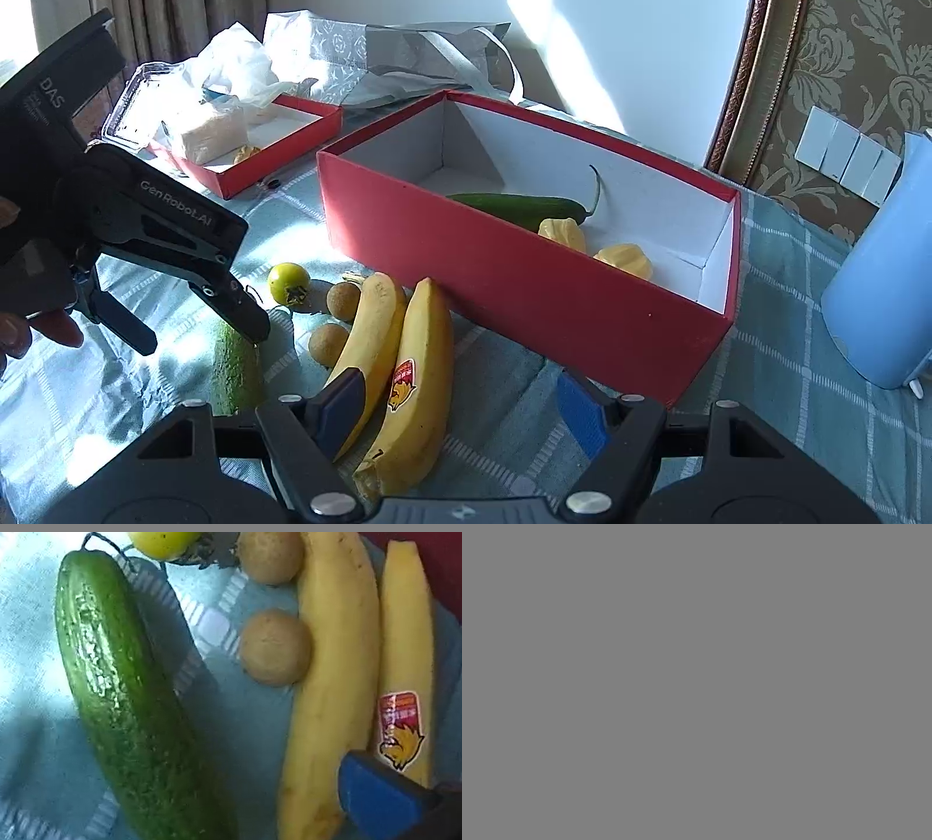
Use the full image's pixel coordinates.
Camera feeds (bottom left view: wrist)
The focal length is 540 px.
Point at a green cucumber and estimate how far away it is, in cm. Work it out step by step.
Location: (139, 707)
Edge pixels: (88, 735), (178, 696)
Apparent span = sqrt((178 - 88)**2 + (735 - 696)**2) = 98 px
True span ~ 3.3 cm
Depth = focal length * true span / apparent span = 540 * 3.3 / 98 = 18.2 cm
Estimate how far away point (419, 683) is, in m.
0.219
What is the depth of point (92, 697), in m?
0.175
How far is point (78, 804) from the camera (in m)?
0.194
